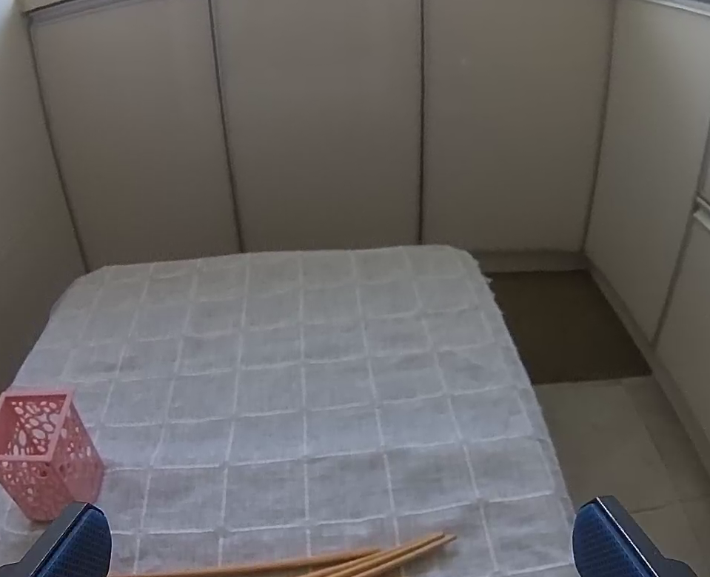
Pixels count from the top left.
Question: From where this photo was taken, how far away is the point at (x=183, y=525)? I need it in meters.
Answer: The point at (x=183, y=525) sits about 0.417 metres away.

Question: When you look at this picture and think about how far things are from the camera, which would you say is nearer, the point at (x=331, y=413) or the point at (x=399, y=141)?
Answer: The nearer one is the point at (x=331, y=413).

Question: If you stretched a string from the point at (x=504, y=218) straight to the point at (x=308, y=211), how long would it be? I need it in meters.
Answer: Estimated: 0.431 metres.

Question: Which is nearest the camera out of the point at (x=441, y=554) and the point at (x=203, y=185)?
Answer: It's the point at (x=441, y=554).

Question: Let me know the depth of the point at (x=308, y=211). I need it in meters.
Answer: Approximately 1.167 metres.

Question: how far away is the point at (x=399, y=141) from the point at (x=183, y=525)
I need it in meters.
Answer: About 0.869 metres, straight-line.

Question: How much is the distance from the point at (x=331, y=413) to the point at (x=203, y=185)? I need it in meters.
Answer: About 0.741 metres.

